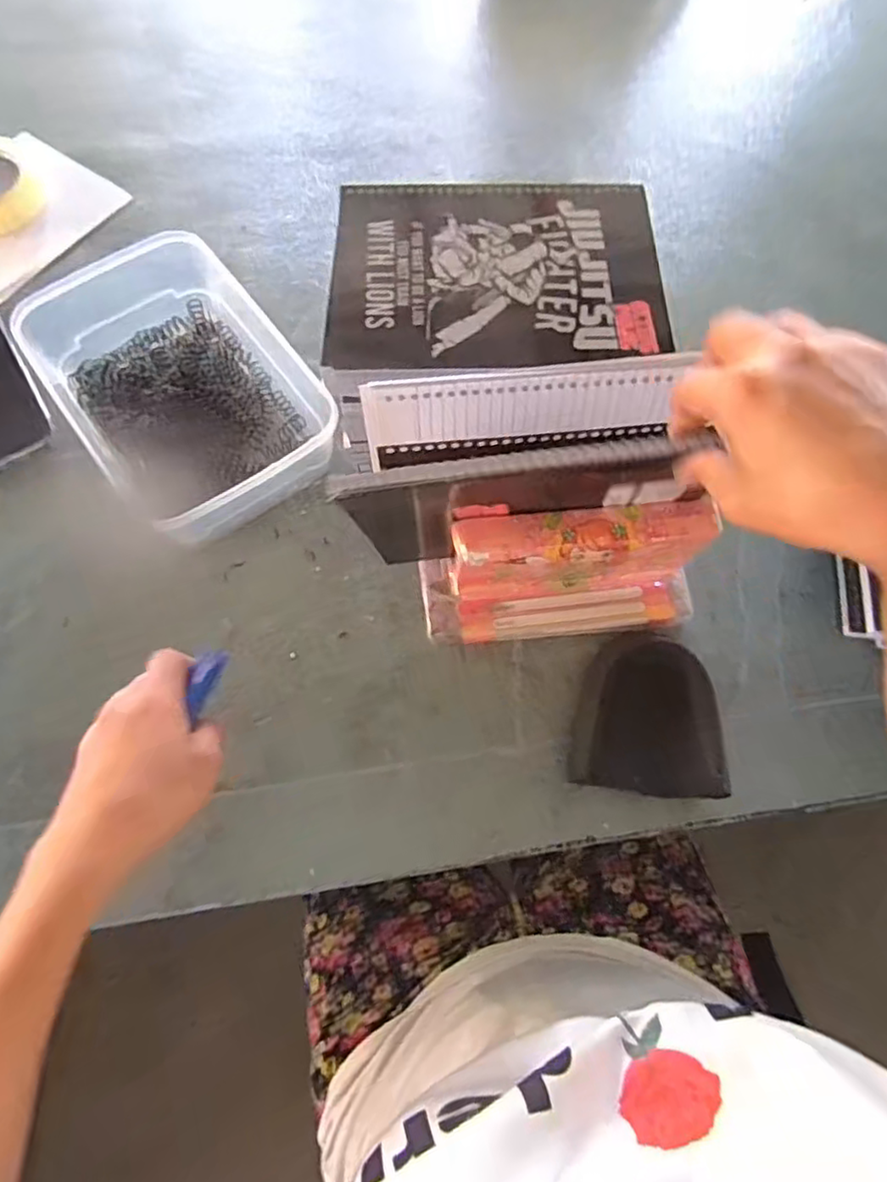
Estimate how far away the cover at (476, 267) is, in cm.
39.1
